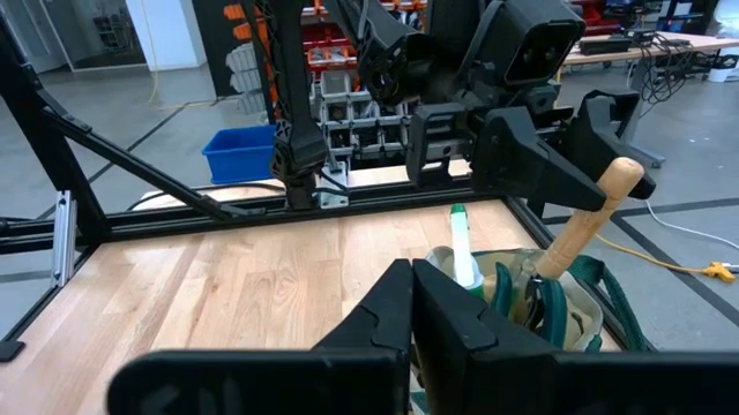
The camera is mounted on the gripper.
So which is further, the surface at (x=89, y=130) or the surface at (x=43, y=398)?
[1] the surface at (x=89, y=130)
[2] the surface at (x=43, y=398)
[1] the surface at (x=89, y=130)
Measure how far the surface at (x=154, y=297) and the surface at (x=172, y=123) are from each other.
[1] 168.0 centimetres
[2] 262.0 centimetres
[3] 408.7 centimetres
[3] 408.7 centimetres
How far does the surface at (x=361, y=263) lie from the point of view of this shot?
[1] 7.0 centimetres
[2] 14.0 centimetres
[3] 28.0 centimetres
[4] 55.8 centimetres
[4] 55.8 centimetres
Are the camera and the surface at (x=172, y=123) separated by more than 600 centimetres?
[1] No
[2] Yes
[1] No
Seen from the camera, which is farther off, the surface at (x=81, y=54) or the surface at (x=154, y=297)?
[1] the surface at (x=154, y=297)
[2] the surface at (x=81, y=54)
[2] the surface at (x=81, y=54)
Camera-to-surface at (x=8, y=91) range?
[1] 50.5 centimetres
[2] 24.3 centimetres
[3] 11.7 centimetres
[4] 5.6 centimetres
[1] 50.5 centimetres
